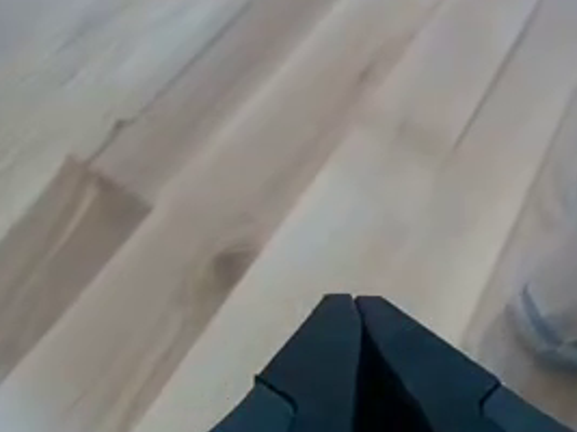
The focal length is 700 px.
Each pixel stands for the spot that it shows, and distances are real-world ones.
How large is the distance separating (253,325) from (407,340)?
0.566 feet

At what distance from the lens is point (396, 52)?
1.133 feet

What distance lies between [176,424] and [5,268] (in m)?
0.081

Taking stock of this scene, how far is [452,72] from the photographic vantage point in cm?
34.7

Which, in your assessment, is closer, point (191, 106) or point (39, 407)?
point (39, 407)

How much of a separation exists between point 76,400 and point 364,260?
12.0 cm

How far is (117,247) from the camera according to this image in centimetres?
25.9

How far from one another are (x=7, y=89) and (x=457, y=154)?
0.197 m

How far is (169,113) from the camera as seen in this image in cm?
29.6

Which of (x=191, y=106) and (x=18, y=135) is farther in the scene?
(x=191, y=106)

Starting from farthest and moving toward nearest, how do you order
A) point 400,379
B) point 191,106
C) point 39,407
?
point 191,106 > point 39,407 > point 400,379

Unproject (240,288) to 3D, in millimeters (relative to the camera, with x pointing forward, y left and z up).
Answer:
(262, 18, -27)

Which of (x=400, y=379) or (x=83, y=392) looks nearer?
(x=400, y=379)

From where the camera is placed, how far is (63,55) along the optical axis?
29.9 cm

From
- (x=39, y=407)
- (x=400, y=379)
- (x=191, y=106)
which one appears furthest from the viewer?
(x=191, y=106)

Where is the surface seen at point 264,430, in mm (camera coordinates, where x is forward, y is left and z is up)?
(64, 2, -20)

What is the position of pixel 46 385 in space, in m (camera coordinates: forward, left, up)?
(0.228, 0.079, -0.055)

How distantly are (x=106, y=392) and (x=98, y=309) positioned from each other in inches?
1.16

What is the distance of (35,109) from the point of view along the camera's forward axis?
0.925 feet

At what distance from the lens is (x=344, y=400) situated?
7.0 cm

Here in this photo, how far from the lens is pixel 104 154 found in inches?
10.97

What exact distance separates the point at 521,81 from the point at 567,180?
2.39 inches

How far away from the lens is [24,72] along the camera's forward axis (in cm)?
29.0
